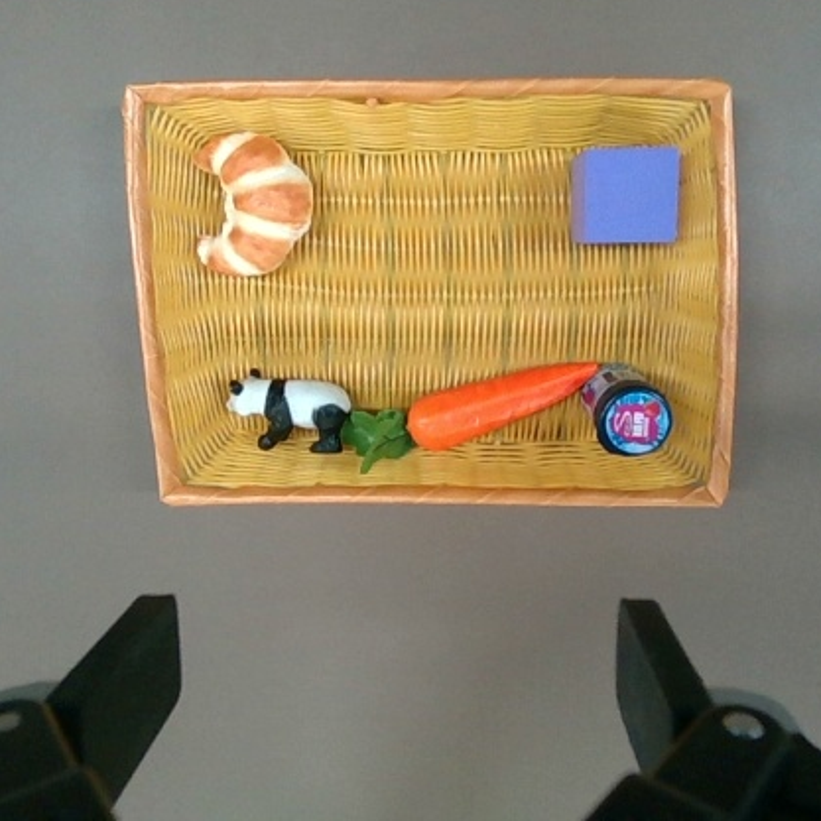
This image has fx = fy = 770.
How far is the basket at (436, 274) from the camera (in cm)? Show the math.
True span ≈ 39.5 cm
Edge pixels: (138, 292), (735, 292)
Apparent span = 735 - 138 = 597 px
Distance from the camera = focal length × true span / apparent span = 770 × 39.5 / 597 = 50.9 cm
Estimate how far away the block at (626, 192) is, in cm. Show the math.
True span ≈ 6.0 cm
Edge pixels: (626, 148), (626, 243)
Apparent span = 243 - 148 = 95 px
Distance from the camera = focal length × true span / apparent span = 770 × 6.0 / 95 = 48.6 cm
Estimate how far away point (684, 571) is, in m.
0.594
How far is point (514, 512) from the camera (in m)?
0.590
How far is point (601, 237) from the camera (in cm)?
49.7
